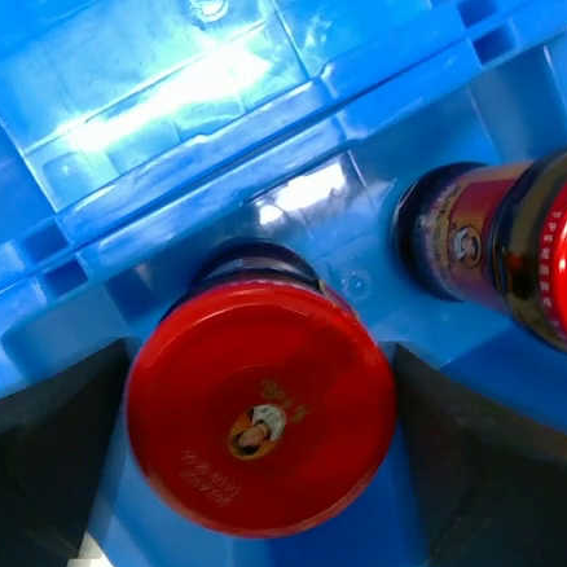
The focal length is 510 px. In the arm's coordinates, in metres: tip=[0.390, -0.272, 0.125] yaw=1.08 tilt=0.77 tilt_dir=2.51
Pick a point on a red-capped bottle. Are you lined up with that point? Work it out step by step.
Red-capped bottle: at (260, 426)
Spot straight below the gripper: (256, 352)
Offset right in the picture ~ -0.002 m
Offset up in the picture ~ -0.010 m
Picture right, in the arm's axes = (cos(yaw), sin(yaw)) = (cos(1.08), sin(1.08)) = (0.471, 0.882)
Picture up, in the arm's axes = (-sin(yaw), cos(yaw)) = (-0.882, 0.471)
Move = offset right * picture right + offset up * picture up = -0.002 * (0.471, 0.882) + (-0.010) * (-0.882, 0.471) = (0.008, -0.006) m
New position = tip + move = (0.390, -0.272) + (0.008, -0.006) = (0.398, -0.278) m
Length of the move = sqrt(0.008**2 + (-0.006)**2) = 0.010 m
Lined up (within 0.02 m)? 0.010 < 0.02, so yes
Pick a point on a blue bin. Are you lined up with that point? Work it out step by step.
Blue bin: at (131, 96)
Spot straight below the gripper: (256, 352)
Offset right in the picture ~ -0.047 m
Offset up in the picture ~ 0.097 m
Picture right, in the arm's axes = (cos(yaw), sin(yaw)) = (cos(1.08), sin(1.08)) = (0.471, 0.882)
Picture up, in the arm's axes = (-sin(yaw), cos(yaw)) = (-0.882, 0.471)
Move = offset right * picture right + offset up * picture up = -0.047 * (0.471, 0.882) + 0.097 * (-0.882, 0.471) = (-0.108, 0.004) m
New position = tip + move = (0.390, -0.272) + (-0.108, 0.004) = (0.282, -0.268) m
Length of the move = sqrt((-0.108)**2 + 0.004**2) = 0.108 m
Lined up (within 0.02 m)? 0.108 >= 0.02, so no
